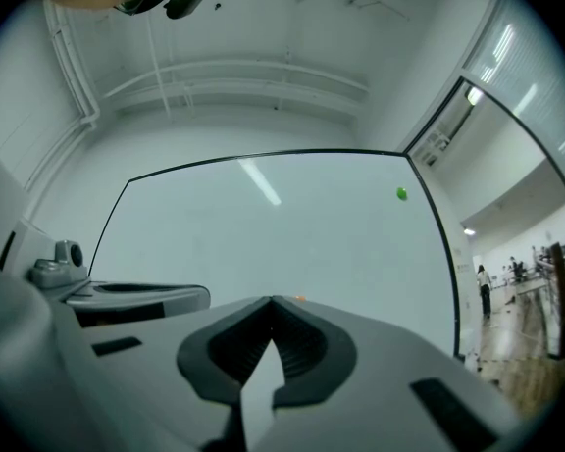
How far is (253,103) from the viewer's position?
1.63 meters

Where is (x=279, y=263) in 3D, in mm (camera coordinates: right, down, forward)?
(-6, 73, 285)

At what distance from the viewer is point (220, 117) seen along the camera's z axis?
4.689 feet

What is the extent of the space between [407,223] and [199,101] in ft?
8.47

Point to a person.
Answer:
[484, 287]

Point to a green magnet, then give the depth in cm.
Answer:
(401, 194), 31.6 cm

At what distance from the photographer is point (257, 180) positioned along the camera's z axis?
38.5cm

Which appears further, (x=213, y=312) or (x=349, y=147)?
(x=349, y=147)

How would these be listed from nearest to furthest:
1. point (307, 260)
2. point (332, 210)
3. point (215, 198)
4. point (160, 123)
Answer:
point (307, 260) → point (332, 210) → point (215, 198) → point (160, 123)

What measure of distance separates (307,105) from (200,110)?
1.43m

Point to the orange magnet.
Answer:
(300, 298)

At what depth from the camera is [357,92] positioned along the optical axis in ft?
4.61

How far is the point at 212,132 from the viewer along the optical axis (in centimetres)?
129.1

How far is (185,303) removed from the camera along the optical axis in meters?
0.09

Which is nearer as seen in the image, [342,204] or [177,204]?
[342,204]

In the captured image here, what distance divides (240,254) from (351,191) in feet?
0.97

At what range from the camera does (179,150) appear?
113.1cm

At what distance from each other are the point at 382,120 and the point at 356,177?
153.5cm

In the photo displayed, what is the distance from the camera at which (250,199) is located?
0.36 meters

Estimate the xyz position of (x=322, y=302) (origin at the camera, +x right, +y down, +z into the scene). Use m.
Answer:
(0.071, 0.136, 0.245)
